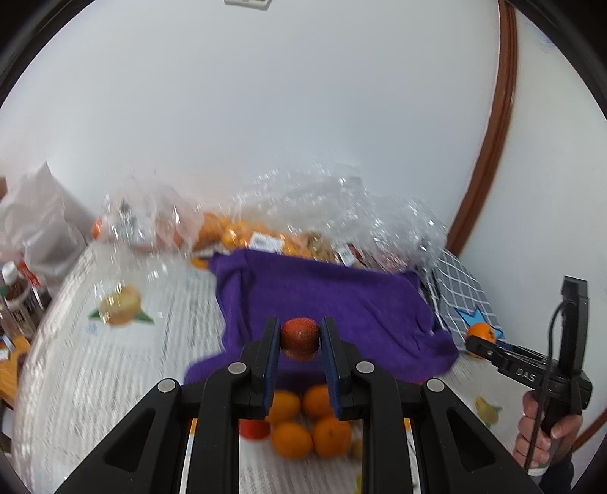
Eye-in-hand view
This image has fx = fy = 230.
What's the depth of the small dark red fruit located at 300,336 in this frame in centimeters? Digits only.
11.1
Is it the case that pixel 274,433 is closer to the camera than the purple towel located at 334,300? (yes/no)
Yes.
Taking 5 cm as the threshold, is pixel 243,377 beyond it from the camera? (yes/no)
Yes.
